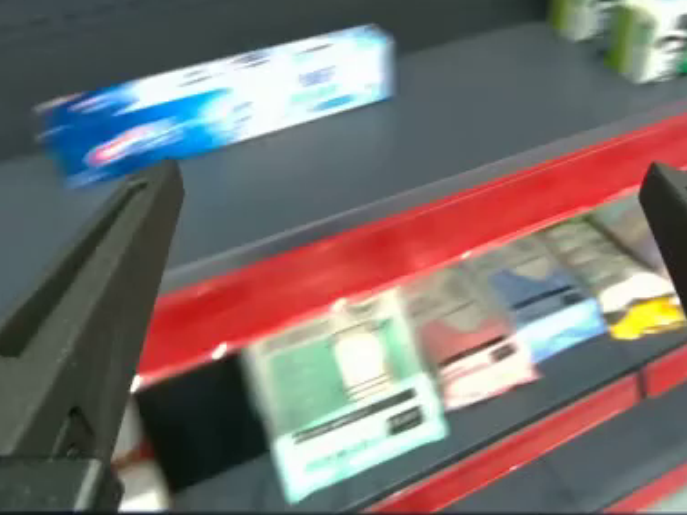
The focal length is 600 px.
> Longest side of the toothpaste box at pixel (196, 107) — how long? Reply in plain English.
Tip to tip, the toothpaste box at pixel (196, 107) measures about 209mm.
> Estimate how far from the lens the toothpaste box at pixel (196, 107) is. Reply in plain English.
The photo places the toothpaste box at pixel (196, 107) at a depth of 355mm.
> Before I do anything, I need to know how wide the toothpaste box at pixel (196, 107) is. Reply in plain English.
The width across the toothpaste box at pixel (196, 107) works out to 50mm.
